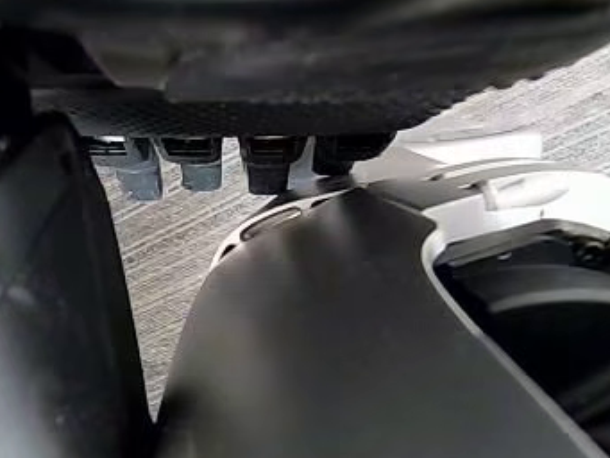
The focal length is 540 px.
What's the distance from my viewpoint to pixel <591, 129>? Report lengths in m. About 0.680 meters.
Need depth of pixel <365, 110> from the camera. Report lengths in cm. About 8.8 centimeters.
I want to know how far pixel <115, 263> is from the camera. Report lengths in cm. About 6.4 centimeters.
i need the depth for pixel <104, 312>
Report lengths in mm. About 57 millimeters.
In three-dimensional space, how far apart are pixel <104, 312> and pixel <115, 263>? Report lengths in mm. About 9 millimeters.
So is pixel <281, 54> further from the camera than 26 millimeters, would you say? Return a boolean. True
